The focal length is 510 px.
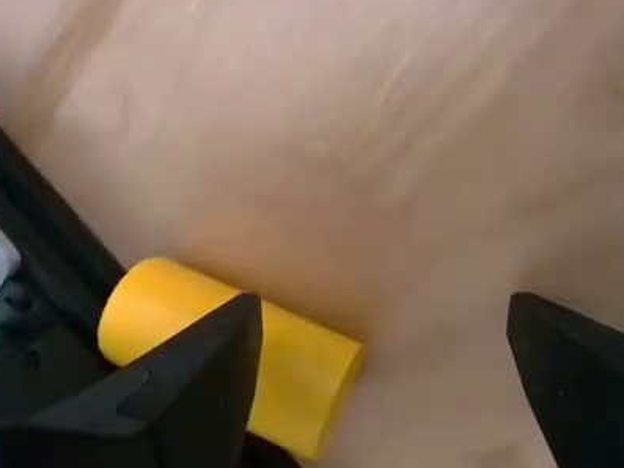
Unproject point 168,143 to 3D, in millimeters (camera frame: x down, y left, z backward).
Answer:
(-24, 37, -135)

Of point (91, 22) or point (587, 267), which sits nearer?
point (587, 267)

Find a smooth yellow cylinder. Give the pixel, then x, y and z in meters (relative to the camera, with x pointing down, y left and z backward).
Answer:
[300,372], at (0.032, 0.002, -0.117)

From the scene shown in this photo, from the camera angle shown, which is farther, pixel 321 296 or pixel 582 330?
pixel 321 296

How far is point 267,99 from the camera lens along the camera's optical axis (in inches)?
4.64

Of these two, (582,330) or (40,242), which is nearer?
(582,330)

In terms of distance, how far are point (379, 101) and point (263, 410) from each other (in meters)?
0.07

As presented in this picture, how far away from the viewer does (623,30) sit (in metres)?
0.08

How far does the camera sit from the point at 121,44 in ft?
0.42

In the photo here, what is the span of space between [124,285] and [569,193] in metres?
0.11

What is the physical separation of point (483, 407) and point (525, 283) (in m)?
0.04

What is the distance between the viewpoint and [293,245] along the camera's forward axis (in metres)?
0.13

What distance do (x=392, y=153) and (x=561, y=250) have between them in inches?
1.62

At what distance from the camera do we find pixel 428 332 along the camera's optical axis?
0.13 meters

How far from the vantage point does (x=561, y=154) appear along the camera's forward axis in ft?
0.32

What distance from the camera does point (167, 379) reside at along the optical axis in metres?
0.07

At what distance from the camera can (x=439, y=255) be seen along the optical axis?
0.381 feet

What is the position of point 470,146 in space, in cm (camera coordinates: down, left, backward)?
(-1.8, -3.3, -10.3)
